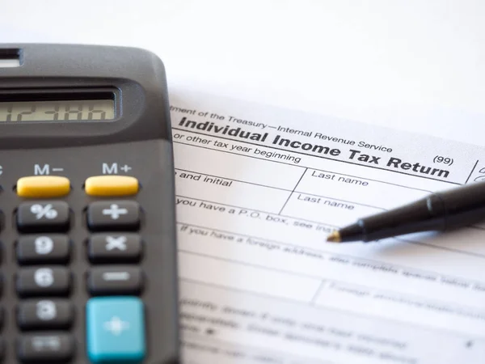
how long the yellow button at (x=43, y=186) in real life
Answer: Approx. 1.1 centimetres.
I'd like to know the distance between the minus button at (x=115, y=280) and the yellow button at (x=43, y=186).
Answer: Approx. 3.0 centimetres.
